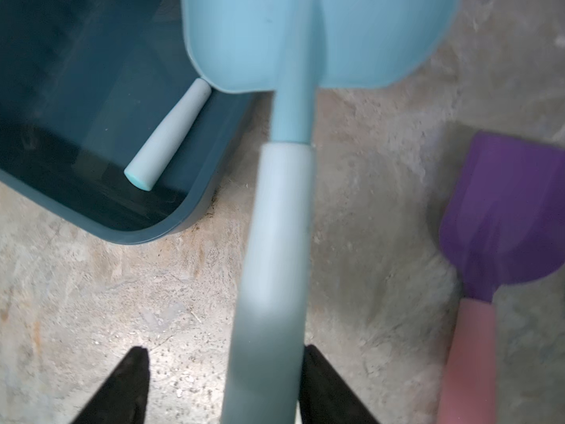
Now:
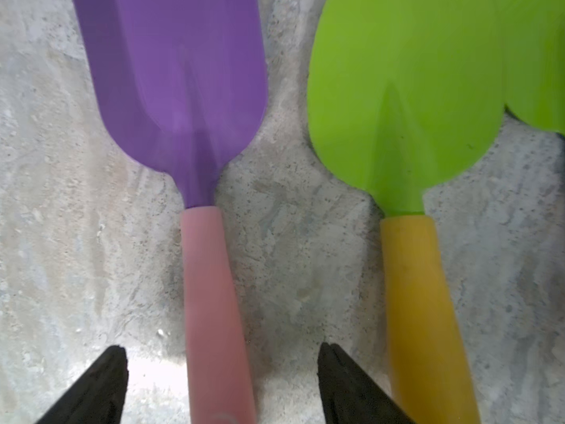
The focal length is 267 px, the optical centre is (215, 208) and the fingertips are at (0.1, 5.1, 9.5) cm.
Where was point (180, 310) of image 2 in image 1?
[427, 356]
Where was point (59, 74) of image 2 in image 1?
[398, 176]
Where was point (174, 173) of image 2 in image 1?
[462, 270]
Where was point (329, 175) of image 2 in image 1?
out of view
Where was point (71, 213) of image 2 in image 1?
[373, 256]
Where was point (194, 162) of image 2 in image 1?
[483, 273]
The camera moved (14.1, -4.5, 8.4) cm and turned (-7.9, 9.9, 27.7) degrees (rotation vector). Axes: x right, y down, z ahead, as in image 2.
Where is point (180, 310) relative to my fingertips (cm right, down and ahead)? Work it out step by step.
Same point in image 1: (427, 356)
Lens distortion: small
Without the rotation = (427, 356) rotated by (7.9, -9.9, -27.7) degrees = (384, 213)
Disparity in x = 384 - 180 = 204 px
Pixels from centre = 384 - 215 = 169 px
Depth = (focal length × move right - pixels from centre × move ahead) / disparity = (267 × 14.1 - 169 × 8.4) / 204 = (3764.7 - 1419.6) / 204 = 2345.1 / 204 = 11.5 cm
Right of the camera ≈ -1.5 cm
Down from the camera ≈ 4.1 cm
From the fingertips = (right, down, depth) - fingertips = (-1.5, 4.1, 11.5) - (0.1, 5.1, 9.5) = (-1.6, -1.0, 2.0) cm
Would closing now pinch that exact spot? no
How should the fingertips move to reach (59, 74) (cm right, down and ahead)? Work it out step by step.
Same point in image 1: (398, 176)
Lens distortion: small
Without the rotation = (398, 176) rotated by (7.9, -9.9, -27.7) degrees = (303, 75)
Disparity in x = 303 - 59 = 244 px
Pixels from centre = 303 - 215 = 88 px
Depth = (focal length × move right - pixels from centre × move ahead) / disparity = (267 × 14.1 - 88 × 8.4) / 244 = (3764.7 - 739.2) / 244 = 3025.5 / 244 = 12.4 cm
Right of the camera ≈ -7.3 cm
Down from the camera ≈ -5.8 cm
From the fingertips = (right, down, depth) - fingertips = (-7.3, -5.8, 12.4) - (0.1, 5.1, 9.5) = (-7.4, -10.9, 2.9) cm
Would closing now pinch that exact spot? no
